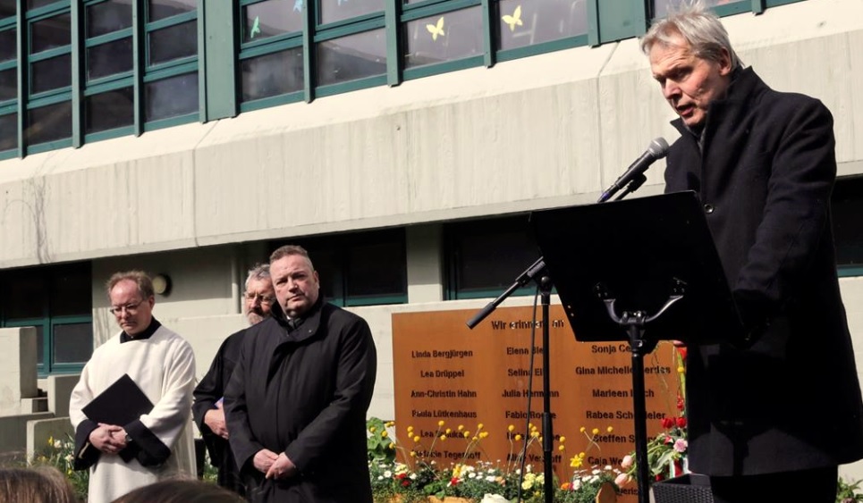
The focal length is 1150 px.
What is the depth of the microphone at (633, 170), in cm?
369.7
